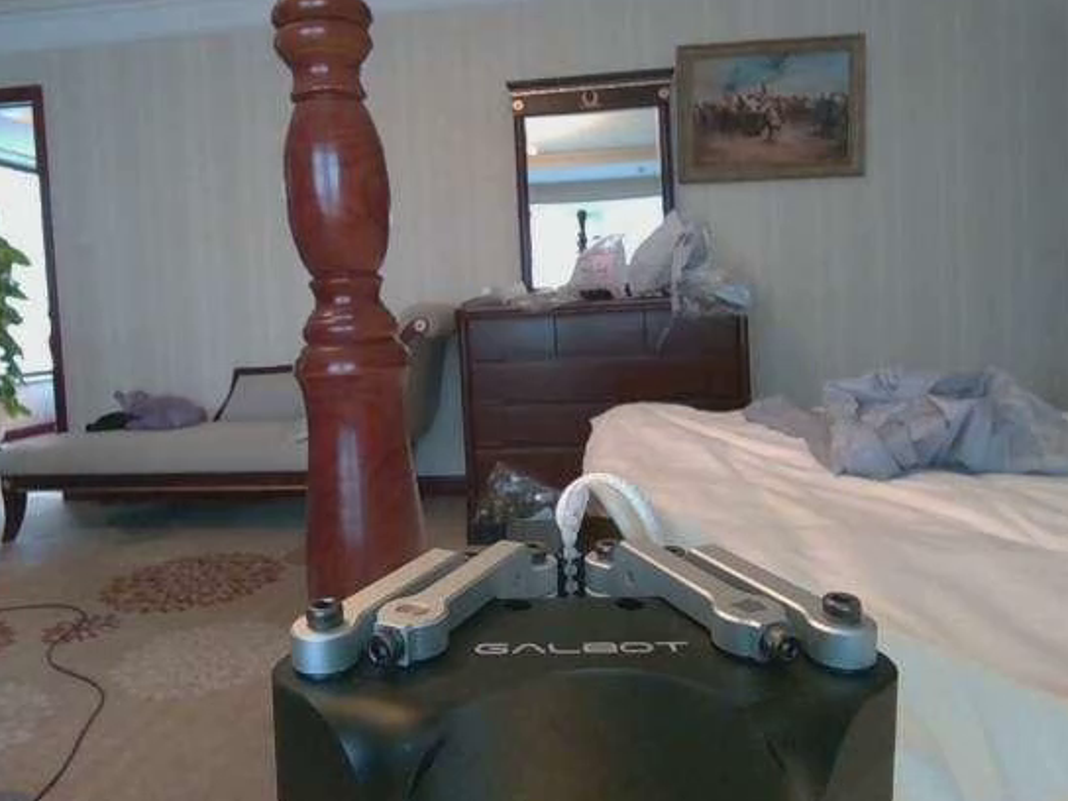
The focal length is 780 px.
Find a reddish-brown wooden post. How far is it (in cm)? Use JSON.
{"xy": [366, 529], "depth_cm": 58.0}
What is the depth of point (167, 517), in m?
3.41
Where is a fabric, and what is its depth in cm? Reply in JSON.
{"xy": [890, 423], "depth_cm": 103.2}
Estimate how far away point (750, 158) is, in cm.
340.6
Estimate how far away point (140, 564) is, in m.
2.76
